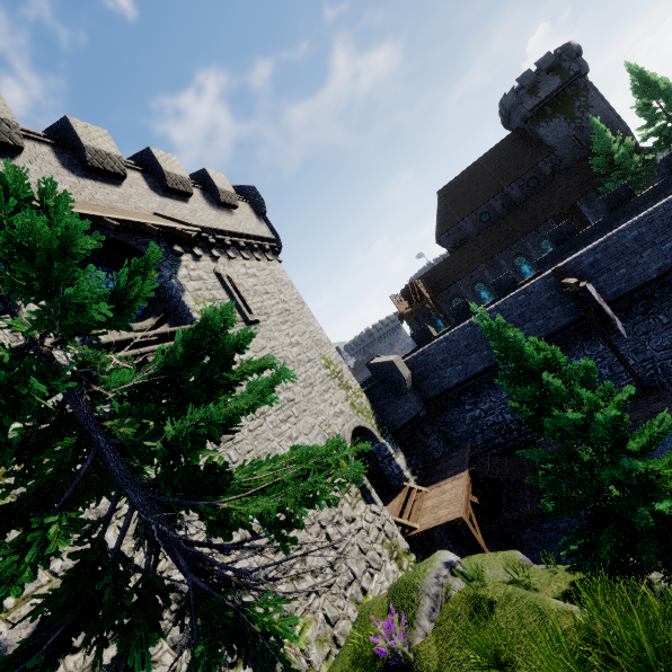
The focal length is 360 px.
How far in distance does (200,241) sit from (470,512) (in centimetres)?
1468

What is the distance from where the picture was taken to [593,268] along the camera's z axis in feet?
55.3

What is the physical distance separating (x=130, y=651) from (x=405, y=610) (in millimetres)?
4655

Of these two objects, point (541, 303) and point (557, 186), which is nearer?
point (541, 303)

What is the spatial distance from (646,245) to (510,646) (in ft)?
58.1

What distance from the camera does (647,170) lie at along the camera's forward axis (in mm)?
32539

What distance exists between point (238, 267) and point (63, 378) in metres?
12.3

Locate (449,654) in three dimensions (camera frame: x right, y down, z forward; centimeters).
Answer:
(169, 477, 558)

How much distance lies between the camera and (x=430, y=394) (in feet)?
67.8

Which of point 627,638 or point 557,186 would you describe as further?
point 557,186

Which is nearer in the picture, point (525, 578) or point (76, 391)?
point (76, 391)

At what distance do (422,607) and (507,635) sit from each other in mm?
1507

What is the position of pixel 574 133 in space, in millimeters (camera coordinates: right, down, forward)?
(25743, -21921, 38776)

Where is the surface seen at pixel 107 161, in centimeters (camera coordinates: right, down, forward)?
(-739, -563, 1140)

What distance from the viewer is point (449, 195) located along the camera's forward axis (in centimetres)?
4636

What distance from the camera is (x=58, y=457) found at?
4150 mm

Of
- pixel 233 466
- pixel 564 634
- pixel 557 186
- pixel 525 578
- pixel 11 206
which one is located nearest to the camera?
pixel 11 206

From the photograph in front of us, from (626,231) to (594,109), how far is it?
32.4 meters

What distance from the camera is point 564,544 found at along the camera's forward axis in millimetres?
9578

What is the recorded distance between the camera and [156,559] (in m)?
4.19

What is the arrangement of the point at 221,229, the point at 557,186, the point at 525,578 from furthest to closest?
the point at 557,186 → the point at 221,229 → the point at 525,578

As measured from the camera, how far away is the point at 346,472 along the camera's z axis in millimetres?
3589

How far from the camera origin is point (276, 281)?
58.0ft
